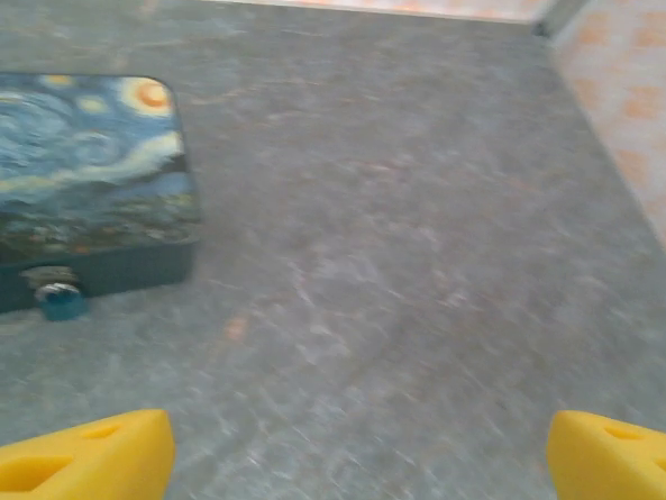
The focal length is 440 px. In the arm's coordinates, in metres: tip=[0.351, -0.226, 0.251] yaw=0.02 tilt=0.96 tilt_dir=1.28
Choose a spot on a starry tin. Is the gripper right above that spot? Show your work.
Starry tin: at (90, 188)
Going straight down, the gripper lands at: (219, 462)
Offset right in the picture ≈ -0.101 m
Offset up in the picture ≈ 0.144 m
Picture right, in the arm's axes = (cos(yaw), sin(yaw)) = (cos(0.02), sin(0.02)) = (1.000, 0.020)
Picture up, in the arm's axes = (-sin(yaw), cos(yaw)) = (-0.020, 1.000)
Move = offset right · picture right + offset up · picture up = -0.101 · (1.000, 0.020) + 0.144 · (-0.020, 1.000) = (-0.104, 0.142) m
Target = tip + move = (0.351, -0.226) + (-0.104, 0.142) = (0.247, -0.084) m
Distance to move = √((-0.104)² + 0.142²) = 0.176 m
Lined up (within 0.02 m)? 0.176 ≥ 0.02, so no
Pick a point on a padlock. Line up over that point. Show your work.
Padlock: at (62, 298)
Going straight down, the gripper lands at: (219, 462)
Offset right in the picture ≈ -0.109 m
Offset up in the picture ≈ 0.090 m
Picture right, in the arm's axes = (cos(yaw), sin(yaw)) = (cos(0.02), sin(0.02)) = (1.000, 0.020)
Picture up, in the arm's axes = (-sin(yaw), cos(yaw)) = (-0.020, 1.000)
Move = offset right · picture right + offset up · picture up = -0.109 · (1.000, 0.020) + 0.090 · (-0.020, 1.000) = (-0.111, 0.088) m
Target = tip + move = (0.351, -0.226) + (-0.111, 0.088) = (0.240, -0.138) m
Distance to move = √((-0.111)² + 0.088²) = 0.142 m
Already lined up (within 0.02 m)? 0.142 ≥ 0.02, so no
